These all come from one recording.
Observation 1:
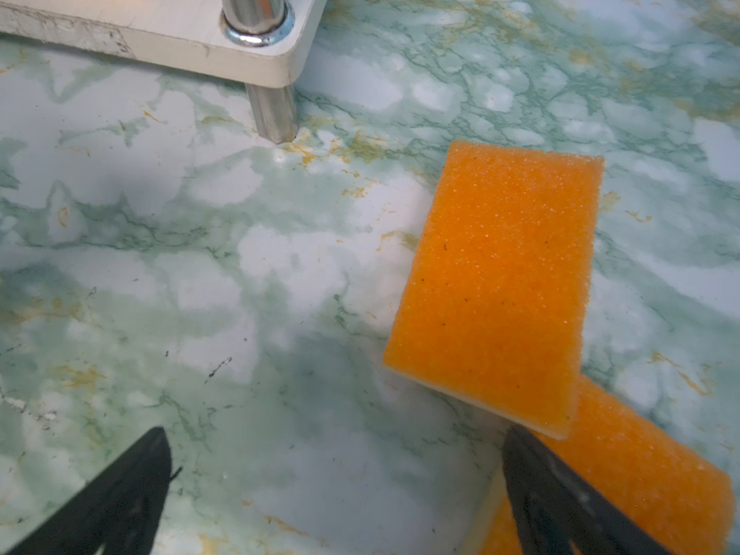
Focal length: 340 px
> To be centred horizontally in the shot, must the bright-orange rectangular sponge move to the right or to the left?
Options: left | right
left
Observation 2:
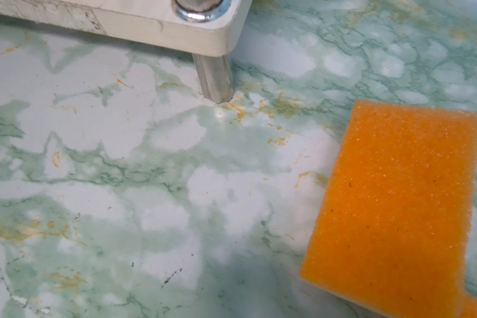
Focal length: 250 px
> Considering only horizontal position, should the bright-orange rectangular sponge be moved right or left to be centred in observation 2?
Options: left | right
left
